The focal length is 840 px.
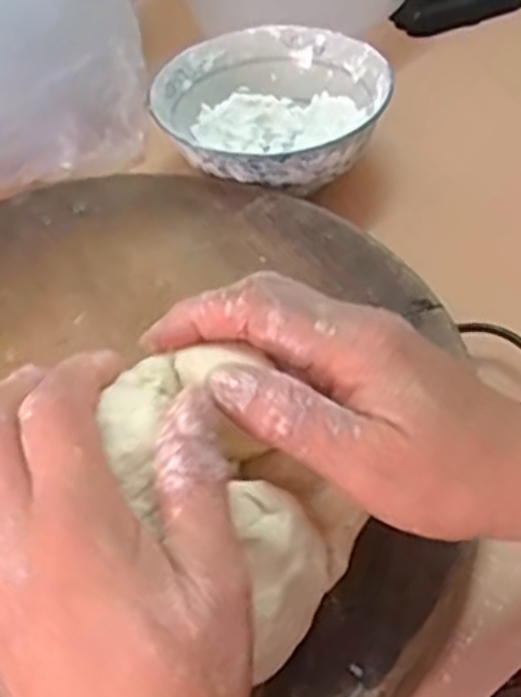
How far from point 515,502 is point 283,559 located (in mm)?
73

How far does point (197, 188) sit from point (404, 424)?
0.947 ft

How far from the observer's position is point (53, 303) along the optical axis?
44.0 centimetres

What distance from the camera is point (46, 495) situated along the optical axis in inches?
8.85

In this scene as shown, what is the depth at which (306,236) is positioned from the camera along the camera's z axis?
18.21 inches

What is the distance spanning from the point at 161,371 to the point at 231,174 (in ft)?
0.842

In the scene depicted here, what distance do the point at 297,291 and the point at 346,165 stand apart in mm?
241

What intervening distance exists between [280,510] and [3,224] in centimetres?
30.0

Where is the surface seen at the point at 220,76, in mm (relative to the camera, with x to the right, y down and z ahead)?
(-26, -183, 578)

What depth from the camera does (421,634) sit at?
12.01 inches

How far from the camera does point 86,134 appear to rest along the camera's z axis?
565 mm

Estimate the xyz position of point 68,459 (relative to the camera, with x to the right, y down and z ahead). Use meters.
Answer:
(-0.051, 0.029, 0.227)

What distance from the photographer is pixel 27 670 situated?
22.0cm

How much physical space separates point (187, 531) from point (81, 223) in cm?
29.6

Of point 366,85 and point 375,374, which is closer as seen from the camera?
point 375,374

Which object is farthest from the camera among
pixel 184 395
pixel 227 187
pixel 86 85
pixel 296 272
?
pixel 86 85

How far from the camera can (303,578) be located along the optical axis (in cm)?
26.2

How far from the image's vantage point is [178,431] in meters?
0.237

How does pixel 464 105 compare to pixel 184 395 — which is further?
pixel 464 105

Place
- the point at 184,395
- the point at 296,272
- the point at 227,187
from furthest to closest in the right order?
the point at 227,187, the point at 296,272, the point at 184,395

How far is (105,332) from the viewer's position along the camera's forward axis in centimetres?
42.0

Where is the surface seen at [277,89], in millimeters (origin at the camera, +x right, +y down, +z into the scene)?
(13, -178, 585)

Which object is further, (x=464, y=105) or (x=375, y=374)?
(x=464, y=105)
